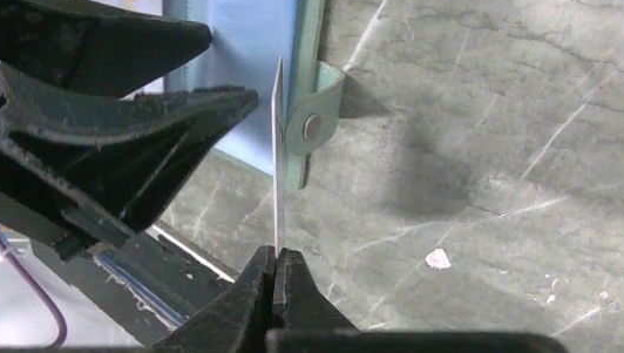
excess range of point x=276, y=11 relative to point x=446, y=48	3.2 cm
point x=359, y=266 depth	23.3 cm
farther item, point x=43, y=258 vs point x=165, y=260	point x=43, y=258
